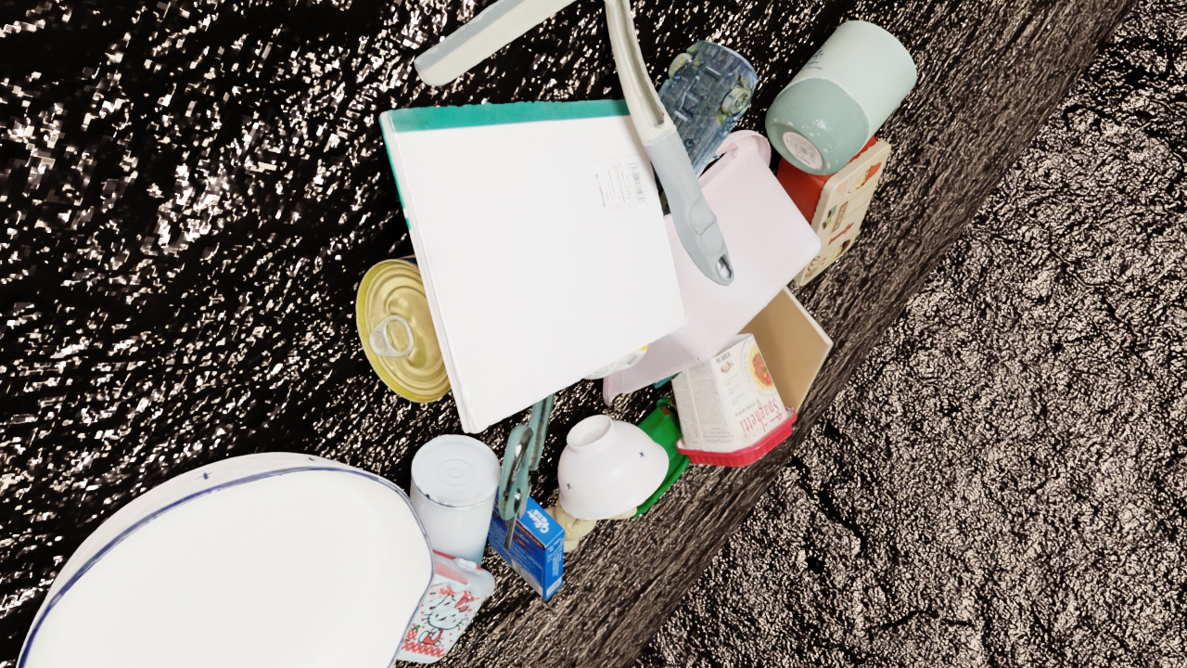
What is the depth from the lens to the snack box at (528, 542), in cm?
80.1
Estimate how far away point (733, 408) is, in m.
0.90
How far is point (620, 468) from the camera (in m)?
0.81
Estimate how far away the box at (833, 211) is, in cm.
84.5
